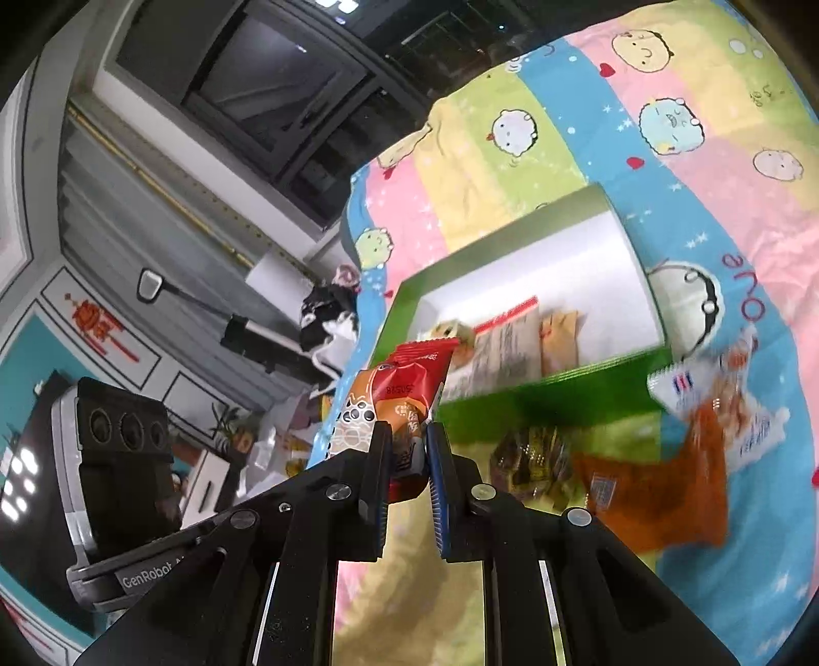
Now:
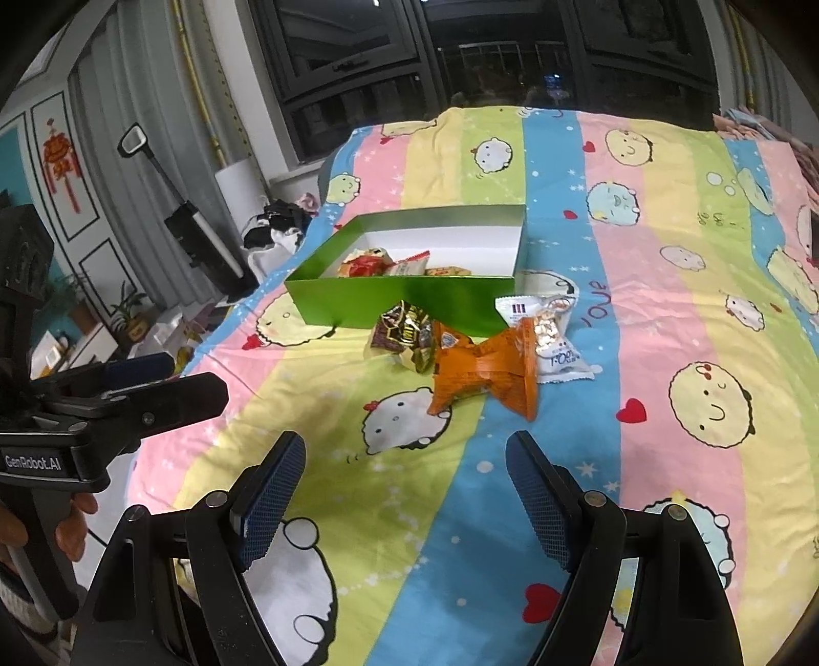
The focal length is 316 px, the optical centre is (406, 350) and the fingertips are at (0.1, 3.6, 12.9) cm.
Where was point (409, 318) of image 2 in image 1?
[533, 452]
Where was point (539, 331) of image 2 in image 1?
[723, 421]
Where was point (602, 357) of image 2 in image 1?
[786, 392]
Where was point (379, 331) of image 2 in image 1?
[496, 481]
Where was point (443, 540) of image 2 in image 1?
out of view
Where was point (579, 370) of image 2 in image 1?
[771, 437]
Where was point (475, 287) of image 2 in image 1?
[615, 376]
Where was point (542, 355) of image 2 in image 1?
[732, 451]
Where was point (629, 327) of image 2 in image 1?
[797, 319]
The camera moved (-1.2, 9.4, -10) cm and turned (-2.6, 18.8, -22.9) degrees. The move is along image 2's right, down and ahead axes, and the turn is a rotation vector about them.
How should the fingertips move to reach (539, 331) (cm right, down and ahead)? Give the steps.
Match in image 1: (723, 421)
Lens distortion: too large to triangulate
Depth by eye ≈ 23.6 cm
Right of the camera ≈ 10.6 cm
Down from the camera ≈ -1.6 cm
Offset = (right, down, depth) - fingertips = (10.6, -1.6, 23.6) - (0.1, 3.6, 12.9) = (10.5, -5.2, 10.7) cm
Between the fingers? no
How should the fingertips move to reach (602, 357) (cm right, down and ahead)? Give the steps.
Match in image 1: (786, 392)
Lens distortion: too large to triangulate
Depth by eye ≈ 24.8 cm
Right of the camera ≈ 17.8 cm
Down from the camera ≈ 0.6 cm
Offset = (right, down, depth) - fingertips = (17.8, 0.6, 24.8) - (0.1, 3.6, 12.9) = (17.7, -3.0, 11.9) cm
Between the fingers? no
